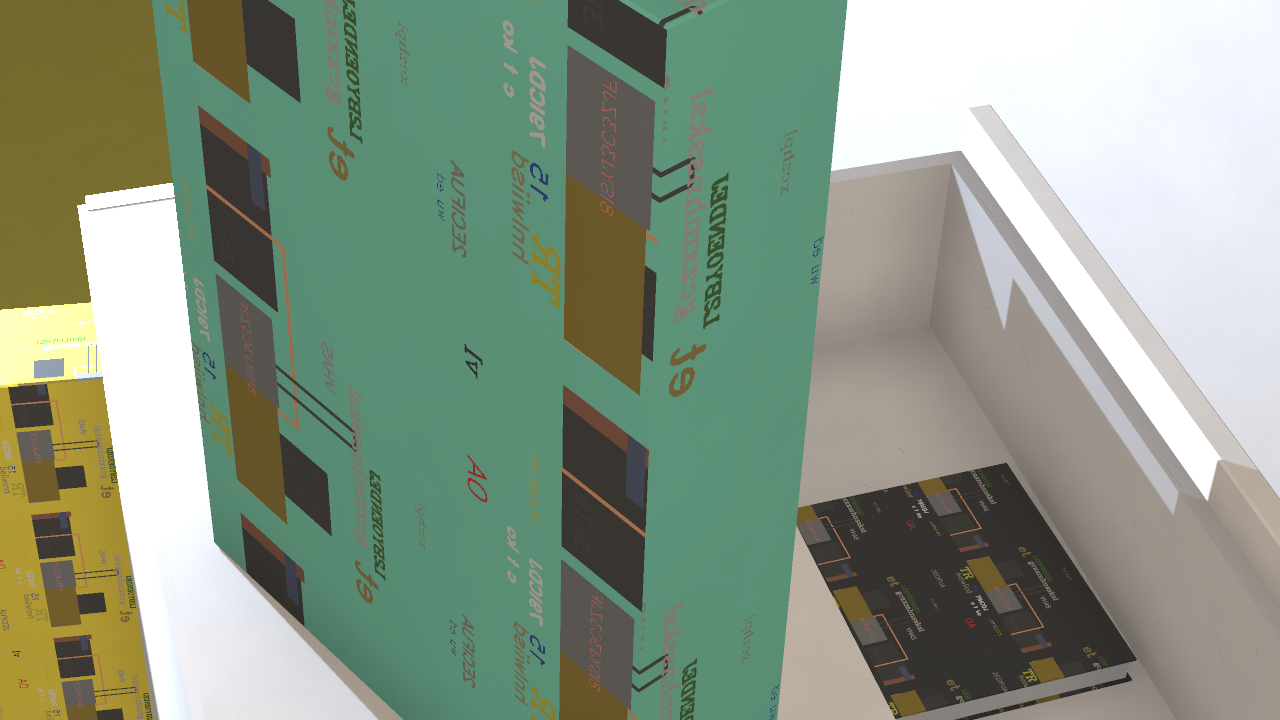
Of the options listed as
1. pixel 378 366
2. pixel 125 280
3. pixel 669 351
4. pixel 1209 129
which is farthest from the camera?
pixel 1209 129

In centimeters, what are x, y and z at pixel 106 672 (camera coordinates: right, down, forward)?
(-25.4, 14.9, 115.7)

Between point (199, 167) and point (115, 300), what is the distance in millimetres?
224

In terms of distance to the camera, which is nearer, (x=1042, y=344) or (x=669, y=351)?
(x=669, y=351)

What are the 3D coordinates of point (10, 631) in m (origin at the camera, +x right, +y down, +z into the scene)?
(-0.292, 0.126, 1.130)

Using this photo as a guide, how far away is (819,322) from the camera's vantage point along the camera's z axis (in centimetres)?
108.2

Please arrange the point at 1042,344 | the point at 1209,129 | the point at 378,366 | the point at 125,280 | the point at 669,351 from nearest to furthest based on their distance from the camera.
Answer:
the point at 669,351
the point at 378,366
the point at 125,280
the point at 1042,344
the point at 1209,129

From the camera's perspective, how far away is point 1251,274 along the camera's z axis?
1278 millimetres

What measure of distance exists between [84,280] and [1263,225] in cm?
177.9

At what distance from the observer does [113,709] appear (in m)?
1.174

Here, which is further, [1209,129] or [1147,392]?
[1209,129]

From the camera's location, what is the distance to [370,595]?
0.730m

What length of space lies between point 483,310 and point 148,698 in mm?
626

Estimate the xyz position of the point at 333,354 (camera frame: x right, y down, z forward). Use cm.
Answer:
(-8.6, -0.2, 68.0)

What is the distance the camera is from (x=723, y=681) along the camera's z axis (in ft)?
2.155

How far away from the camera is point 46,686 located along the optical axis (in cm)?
115.6

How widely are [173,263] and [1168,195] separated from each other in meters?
0.593

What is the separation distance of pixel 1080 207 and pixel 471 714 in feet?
2.381

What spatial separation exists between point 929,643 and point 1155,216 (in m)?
0.451

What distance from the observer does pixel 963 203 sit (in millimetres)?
1040

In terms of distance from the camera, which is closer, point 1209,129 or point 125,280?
point 125,280

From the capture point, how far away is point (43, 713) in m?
1.168

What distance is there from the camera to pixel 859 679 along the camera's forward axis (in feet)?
2.527
